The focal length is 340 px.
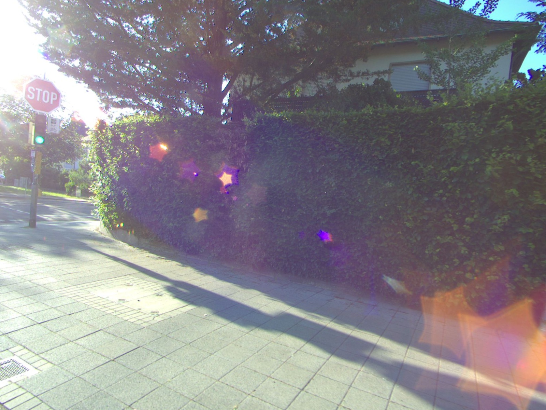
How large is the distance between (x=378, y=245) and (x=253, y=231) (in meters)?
2.21

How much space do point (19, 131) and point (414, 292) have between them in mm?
34732

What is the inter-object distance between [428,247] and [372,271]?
34.4 inches

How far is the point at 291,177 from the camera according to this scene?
5.78 metres

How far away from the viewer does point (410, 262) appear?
502 centimetres

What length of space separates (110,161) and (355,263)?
6.57 metres

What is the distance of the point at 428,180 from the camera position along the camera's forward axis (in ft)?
15.8

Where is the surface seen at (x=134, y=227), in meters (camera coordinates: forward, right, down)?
(7.94, -3.32, 0.53)

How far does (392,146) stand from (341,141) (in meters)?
0.77

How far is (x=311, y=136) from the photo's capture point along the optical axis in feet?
18.5

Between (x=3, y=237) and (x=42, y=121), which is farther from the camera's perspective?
(x=42, y=121)

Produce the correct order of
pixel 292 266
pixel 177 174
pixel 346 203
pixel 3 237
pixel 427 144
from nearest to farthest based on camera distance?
pixel 427 144 < pixel 346 203 < pixel 292 266 < pixel 177 174 < pixel 3 237

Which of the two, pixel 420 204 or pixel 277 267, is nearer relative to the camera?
pixel 420 204

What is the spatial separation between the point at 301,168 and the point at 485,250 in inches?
112

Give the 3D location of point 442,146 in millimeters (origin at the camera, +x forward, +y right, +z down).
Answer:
(4754, 2329, -778)

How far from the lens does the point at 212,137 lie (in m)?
6.88

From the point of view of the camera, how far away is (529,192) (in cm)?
434

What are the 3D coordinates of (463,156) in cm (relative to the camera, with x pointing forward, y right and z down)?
(455, 250, -61)

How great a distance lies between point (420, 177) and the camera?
4.90 metres

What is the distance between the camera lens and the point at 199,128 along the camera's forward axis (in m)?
6.66

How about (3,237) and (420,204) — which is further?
(3,237)

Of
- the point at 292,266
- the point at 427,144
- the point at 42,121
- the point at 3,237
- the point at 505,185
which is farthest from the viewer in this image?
the point at 42,121

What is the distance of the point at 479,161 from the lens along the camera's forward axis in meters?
4.45
